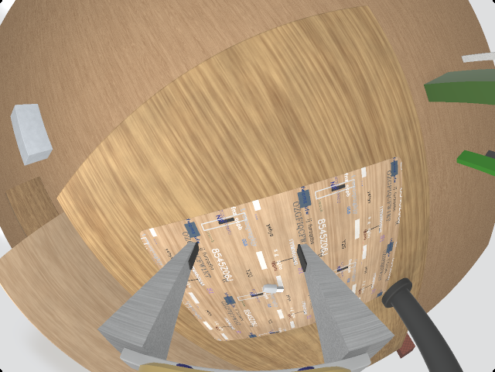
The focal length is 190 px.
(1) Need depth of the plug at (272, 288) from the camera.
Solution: roughly 0.274 metres
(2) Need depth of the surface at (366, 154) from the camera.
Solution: roughly 0.224 metres
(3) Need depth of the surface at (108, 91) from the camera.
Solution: roughly 0.915 metres
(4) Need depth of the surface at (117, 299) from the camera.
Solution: roughly 0.437 metres
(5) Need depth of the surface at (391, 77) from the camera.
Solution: roughly 0.189 metres
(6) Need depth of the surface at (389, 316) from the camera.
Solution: roughly 0.373 metres
